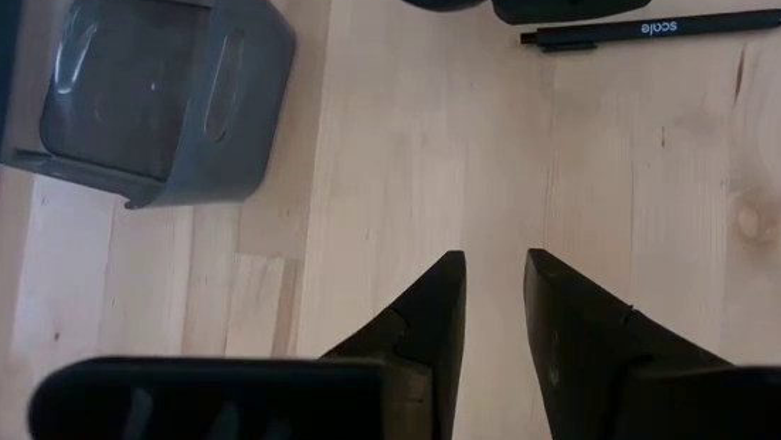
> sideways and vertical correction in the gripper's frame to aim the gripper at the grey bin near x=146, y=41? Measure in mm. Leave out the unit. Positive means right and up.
[-220, 47]
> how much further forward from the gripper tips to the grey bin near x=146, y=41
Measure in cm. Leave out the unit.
23.1
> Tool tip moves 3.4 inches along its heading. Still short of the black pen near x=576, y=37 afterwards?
yes
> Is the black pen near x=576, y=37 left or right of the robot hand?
right
